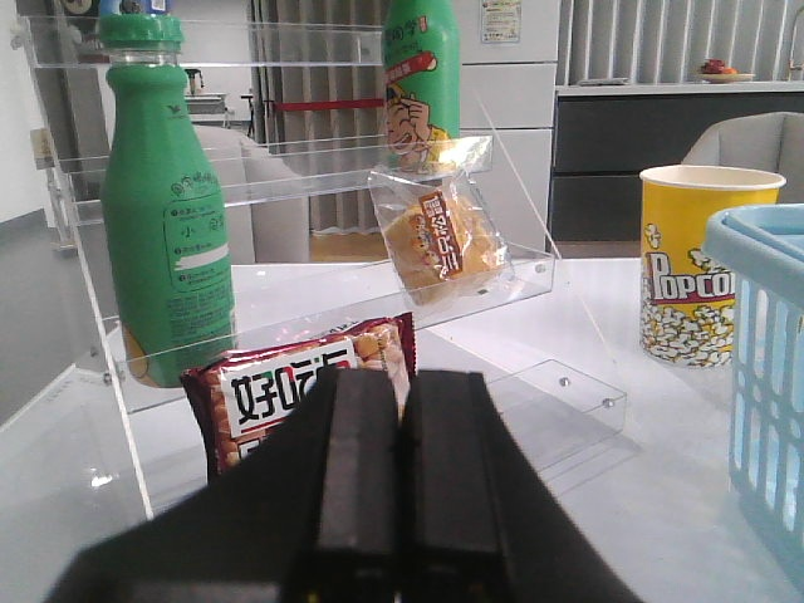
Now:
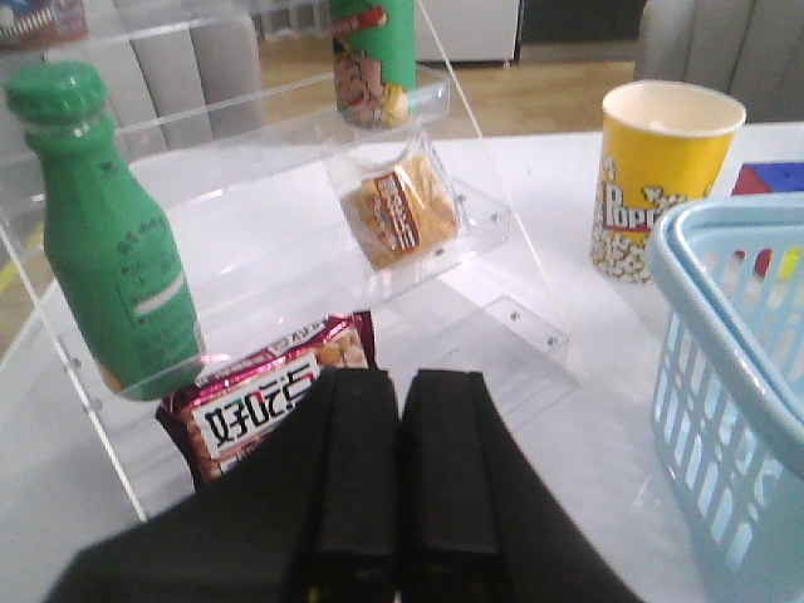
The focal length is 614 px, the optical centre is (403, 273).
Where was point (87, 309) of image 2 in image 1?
[128, 257]
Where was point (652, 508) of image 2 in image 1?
[746, 565]
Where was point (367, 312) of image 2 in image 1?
[408, 313]
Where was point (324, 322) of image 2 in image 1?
[364, 321]
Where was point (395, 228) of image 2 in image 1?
[438, 247]
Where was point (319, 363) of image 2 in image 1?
[357, 353]
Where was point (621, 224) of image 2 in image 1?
[670, 296]
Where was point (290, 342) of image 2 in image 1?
[328, 333]
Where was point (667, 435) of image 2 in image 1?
[753, 478]
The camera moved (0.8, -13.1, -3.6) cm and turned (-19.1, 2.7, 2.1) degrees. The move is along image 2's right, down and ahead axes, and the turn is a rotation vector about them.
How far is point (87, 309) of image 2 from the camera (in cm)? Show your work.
Same point in image 1: (128, 257)
Lens distortion: small
Without the rotation = (128, 257) rotated by (19.1, -2.7, -2.1) degrees = (68, 51)
Parallax in y = 51 − 309 = -258 px
Pixels from centre = 51 − 273 = -222 px
Depth = (focal length × move down − pixels from centre × move ahead) ÷ parallax = (614 × (-13.1) − (-222) × (-3.6)) ÷ (-258) = (-8043.4 − 799.2) ÷ (-258) = -8842.6 ÷ (-258) = 34.3 cm
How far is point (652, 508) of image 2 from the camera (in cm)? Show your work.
Same point in image 1: (746, 565)
Lens distortion: small
Without the rotation = (746, 565) rotated by (19.1, -2.7, -2.1) degrees = (687, 327)
Parallax in y = 327 − 508 = -181 px
Pixels from centre = 327 − 273 = 54 px
Depth = (focal length × move down − pixels from centre × move ahead) ÷ parallax = (614 × (-13.1) − 54 × (-3.6)) ÷ (-181) = (-8043.4 − (-194.4)) ÷ (-181) = -7849 ÷ (-181) = 43.4 cm
